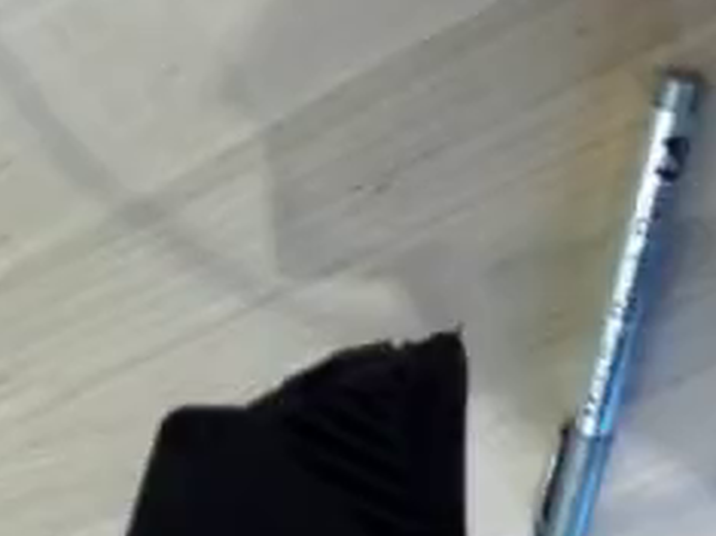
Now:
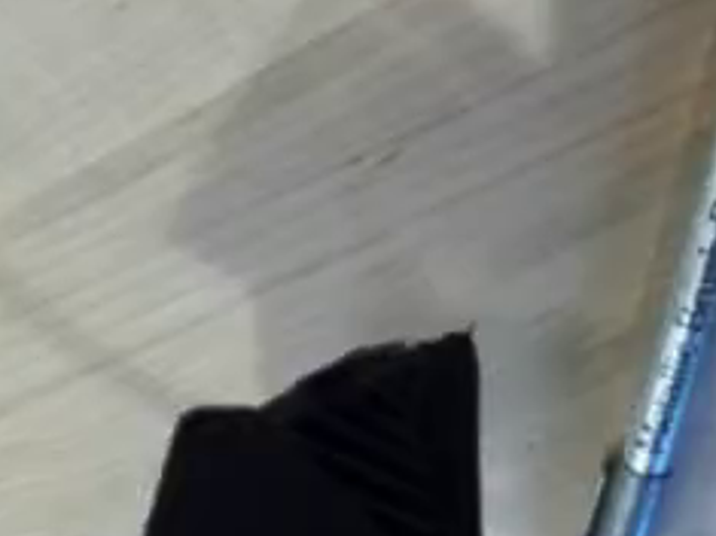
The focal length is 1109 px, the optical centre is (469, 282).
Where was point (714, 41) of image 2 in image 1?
[637, 92]
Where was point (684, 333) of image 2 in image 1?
[618, 323]
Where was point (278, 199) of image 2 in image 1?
[296, 219]
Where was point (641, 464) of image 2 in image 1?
[589, 429]
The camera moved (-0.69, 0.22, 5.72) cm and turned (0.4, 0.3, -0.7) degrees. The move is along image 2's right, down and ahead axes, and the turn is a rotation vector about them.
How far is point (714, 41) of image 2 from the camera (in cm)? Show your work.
Match in image 1: (637, 92)
Lens distortion: small
Without the rotation = (637, 92) rotated by (-0.4, -0.3, 0.7) degrees = (633, 102)
Parallax in x = 633 − 714 = -81 px
Pixels from centre = 633 − 469 = 164 px
Depth = (focal length × move right − pixels from centre × move ahead) ÷ parallax = (1109 × (-0.69) − 164 × 5.72) ÷ (-81) = (-765.21 − 938.08) ÷ (-81) = -1703.29 ÷ (-81) = 21.0 cm
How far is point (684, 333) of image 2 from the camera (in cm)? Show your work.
Match in image 1: (618, 323)
Lens distortion: small
Without the rotation = (618, 323) rotated by (-0.4, -0.3, 0.7) degrees = (612, 333)
Parallax in x = 612 − 684 = -72 px
Pixels from centre = 612 − 469 = 143 px
Depth = (focal length × move right − pixels from centre × move ahead) ÷ parallax = (1109 × (-0.69) − 143 × 5.72) ÷ (-72) = (-765.21 − 817.96) ÷ (-72) = -1583.17 ÷ (-72) = 22.0 cm
